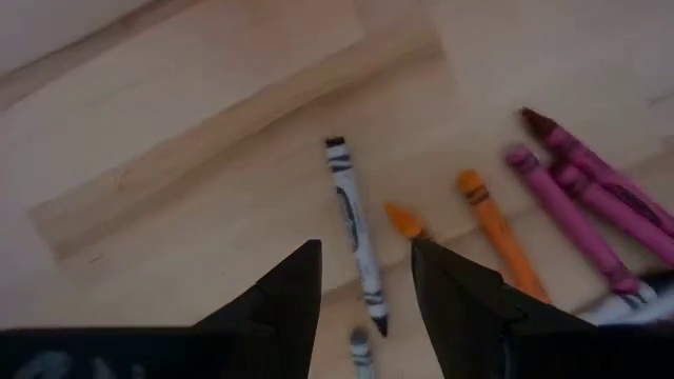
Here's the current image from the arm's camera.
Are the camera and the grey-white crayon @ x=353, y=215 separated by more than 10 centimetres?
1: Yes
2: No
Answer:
1
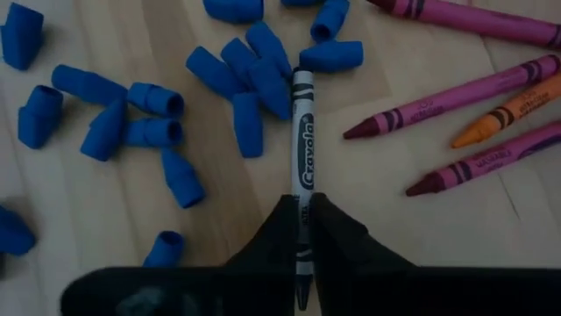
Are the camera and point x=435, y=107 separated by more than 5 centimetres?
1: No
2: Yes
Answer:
2
